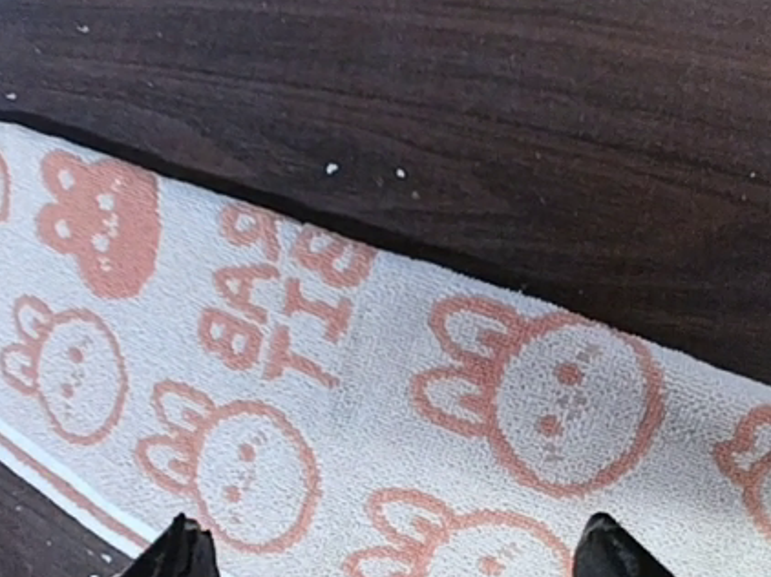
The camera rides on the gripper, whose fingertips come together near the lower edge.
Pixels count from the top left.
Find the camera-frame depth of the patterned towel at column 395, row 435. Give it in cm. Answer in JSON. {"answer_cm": 16.4}
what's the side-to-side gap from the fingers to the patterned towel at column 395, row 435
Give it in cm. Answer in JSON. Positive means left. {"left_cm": -0.2}
